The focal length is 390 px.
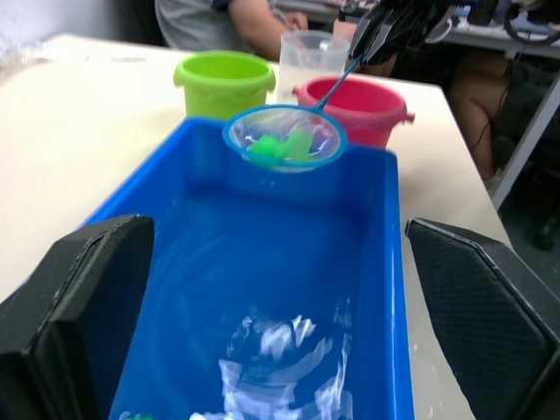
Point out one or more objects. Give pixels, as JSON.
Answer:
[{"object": "clear cup", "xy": [311, 55]}]

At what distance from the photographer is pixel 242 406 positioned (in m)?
0.217

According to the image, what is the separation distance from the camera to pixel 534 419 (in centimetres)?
6.3

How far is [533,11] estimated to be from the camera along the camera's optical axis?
34.7 cm

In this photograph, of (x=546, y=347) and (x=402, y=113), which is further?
(x=402, y=113)

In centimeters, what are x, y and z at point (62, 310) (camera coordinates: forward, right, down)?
(5.7, -3.2, 1.5)

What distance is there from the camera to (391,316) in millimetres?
193

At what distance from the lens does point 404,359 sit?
6.82 inches

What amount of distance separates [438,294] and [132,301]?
6.7 cm

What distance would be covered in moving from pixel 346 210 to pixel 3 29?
0.768 meters

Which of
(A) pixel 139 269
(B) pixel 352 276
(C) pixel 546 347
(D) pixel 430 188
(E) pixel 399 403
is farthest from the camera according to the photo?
(D) pixel 430 188

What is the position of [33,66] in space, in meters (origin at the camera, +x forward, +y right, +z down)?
(0.680, -0.445, -0.259)

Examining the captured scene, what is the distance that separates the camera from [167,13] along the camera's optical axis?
1.030 meters

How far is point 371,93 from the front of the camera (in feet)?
1.544

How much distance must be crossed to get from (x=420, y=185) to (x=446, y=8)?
19.4 cm

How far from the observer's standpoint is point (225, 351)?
9.61 inches

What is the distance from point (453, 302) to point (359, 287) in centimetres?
21.7

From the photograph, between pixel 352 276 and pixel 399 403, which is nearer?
pixel 399 403
